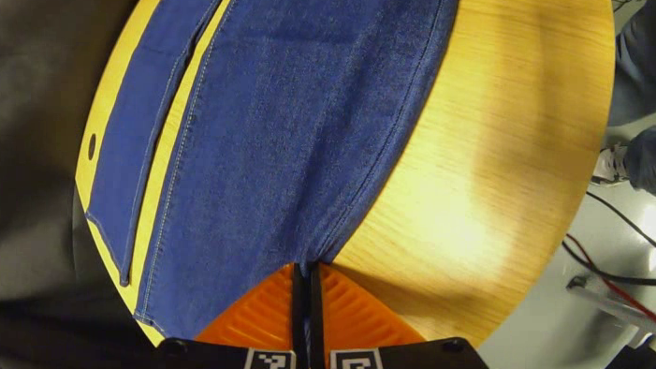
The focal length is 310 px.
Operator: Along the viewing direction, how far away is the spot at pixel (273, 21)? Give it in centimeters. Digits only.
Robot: 16.9
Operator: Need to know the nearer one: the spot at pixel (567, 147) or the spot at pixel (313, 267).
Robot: spot at pixel (567, 147)
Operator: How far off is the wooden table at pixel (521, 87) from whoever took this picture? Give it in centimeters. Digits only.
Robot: 10.0
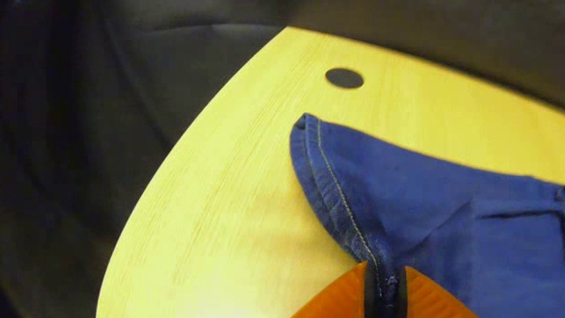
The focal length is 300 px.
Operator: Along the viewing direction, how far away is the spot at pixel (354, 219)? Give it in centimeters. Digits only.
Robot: 19.7
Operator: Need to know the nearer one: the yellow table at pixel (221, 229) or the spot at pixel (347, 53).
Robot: yellow table at pixel (221, 229)
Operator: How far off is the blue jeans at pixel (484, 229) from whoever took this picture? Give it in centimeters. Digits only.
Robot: 19.4
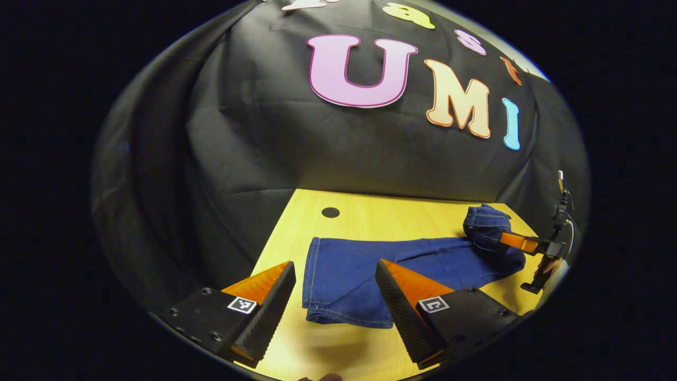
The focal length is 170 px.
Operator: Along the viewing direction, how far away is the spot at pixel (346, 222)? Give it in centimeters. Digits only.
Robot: 45.2
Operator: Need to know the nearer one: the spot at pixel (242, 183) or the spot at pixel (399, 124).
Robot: spot at pixel (399, 124)
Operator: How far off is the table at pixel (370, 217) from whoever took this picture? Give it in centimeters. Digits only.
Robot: 48.3
